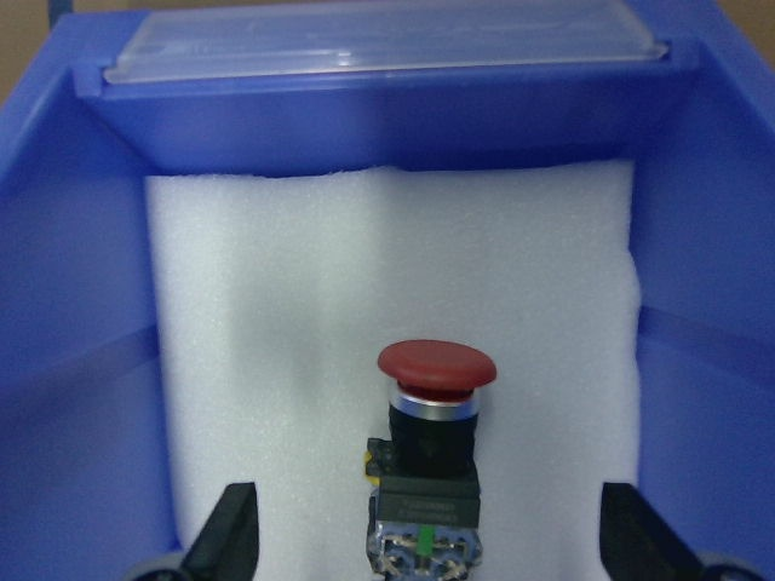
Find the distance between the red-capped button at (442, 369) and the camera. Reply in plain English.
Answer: About 17.2 cm.
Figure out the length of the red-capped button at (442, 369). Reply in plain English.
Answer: 3.6 cm, roughly.
